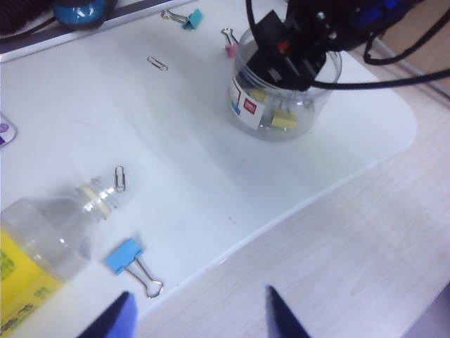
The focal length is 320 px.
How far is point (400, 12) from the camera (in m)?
0.205
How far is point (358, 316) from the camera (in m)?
0.308
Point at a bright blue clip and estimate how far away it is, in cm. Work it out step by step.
Position in the image: (129, 253)
Edge pixels: (117, 248), (158, 295)
Size in pixels = √((158 - 117)² + (295 - 248)²) = 62 px
True size ≈ 4.7 cm
Distance = focal length · true size / size in pixels = 320 · 4.7 / 62 = 24.3 cm
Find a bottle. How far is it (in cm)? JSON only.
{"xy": [46, 234], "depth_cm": 20.8}
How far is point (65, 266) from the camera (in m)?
0.227
